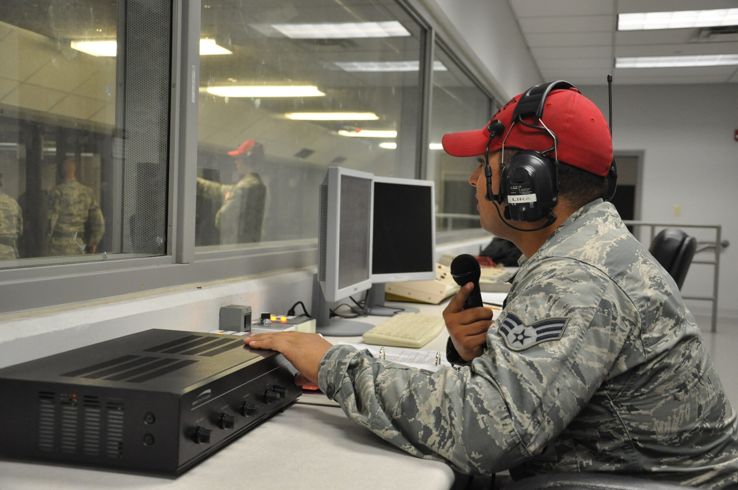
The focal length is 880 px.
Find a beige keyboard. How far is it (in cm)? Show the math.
Pixel: (406, 330)
Edges: (362, 337), (445, 324)
Apparent size = √((445 - 362)² + (337 - 324)²) = 84 px
Physical size ≈ 19.9 cm
Depth = focal length × physical size / apparent size = 880 × 19.9 / 84 = 208.5 cm
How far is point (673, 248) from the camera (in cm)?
274.9
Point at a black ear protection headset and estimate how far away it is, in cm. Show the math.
Pixel: (531, 166)
Edges: (527, 231), (535, 85)
Apparent size = √((535 - 527)² + (231 - 85)²) = 146 px
Physical size ≈ 24.7 cm
Depth = focal length × physical size / apparent size = 880 × 24.7 / 146 = 148.9 cm
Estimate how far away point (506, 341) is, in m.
1.331
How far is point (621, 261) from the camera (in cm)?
136.3
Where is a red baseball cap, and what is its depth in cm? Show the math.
Pixel: (559, 118)
Edges: (444, 135), (608, 132)
Apparent size = √((608 - 444)² + (135 - 132)²) = 164 px
Physical size ≈ 27.7 cm
Depth = focal length × physical size / apparent size = 880 × 27.7 / 164 = 148.6 cm
